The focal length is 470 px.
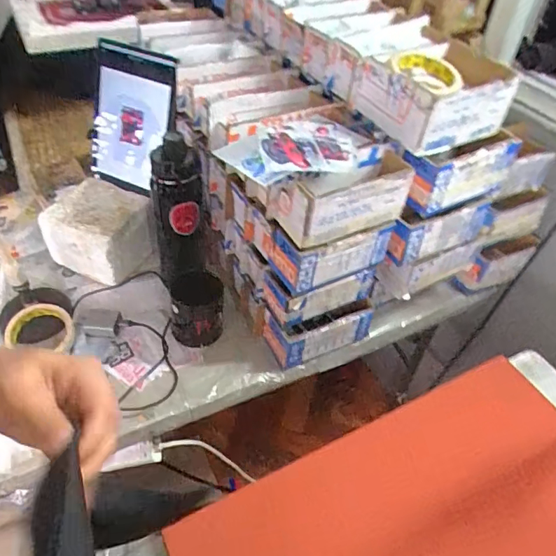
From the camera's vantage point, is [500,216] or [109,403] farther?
[500,216]

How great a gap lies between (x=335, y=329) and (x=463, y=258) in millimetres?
243

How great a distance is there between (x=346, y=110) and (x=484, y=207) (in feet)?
0.817

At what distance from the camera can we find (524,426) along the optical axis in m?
0.533

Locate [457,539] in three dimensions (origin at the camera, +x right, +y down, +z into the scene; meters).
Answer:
(0.177, 0.257, 0.466)

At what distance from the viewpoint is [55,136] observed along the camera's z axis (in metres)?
1.402

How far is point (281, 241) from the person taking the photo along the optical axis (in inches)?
23.64

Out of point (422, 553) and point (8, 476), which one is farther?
point (8, 476)

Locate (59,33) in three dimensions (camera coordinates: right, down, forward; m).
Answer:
(-0.618, -0.693, 1.343)

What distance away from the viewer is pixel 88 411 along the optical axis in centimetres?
29.7

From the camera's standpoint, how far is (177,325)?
76.7cm

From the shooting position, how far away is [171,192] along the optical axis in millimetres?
723

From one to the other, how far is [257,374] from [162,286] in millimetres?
246

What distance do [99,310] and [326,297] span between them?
0.393 metres

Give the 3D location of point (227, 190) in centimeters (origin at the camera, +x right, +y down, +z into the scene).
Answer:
(-7.6, -13.3, 71.6)

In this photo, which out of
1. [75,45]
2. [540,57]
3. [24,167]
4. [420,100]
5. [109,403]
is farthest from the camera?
[75,45]

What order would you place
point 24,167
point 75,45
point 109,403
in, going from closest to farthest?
1. point 109,403
2. point 24,167
3. point 75,45

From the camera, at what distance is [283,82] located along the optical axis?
2.450 ft

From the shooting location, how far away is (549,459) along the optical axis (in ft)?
1.693

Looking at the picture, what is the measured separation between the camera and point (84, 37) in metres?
1.272

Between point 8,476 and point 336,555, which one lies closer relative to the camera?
point 336,555

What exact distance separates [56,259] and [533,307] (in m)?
0.867

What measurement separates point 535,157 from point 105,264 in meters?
0.725
